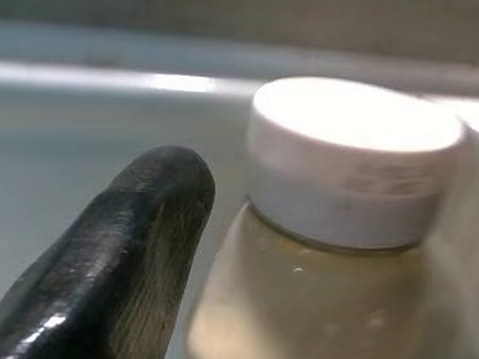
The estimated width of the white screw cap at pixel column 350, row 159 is 3.8 cm.
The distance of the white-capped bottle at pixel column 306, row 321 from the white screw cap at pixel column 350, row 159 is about 3.3 cm.
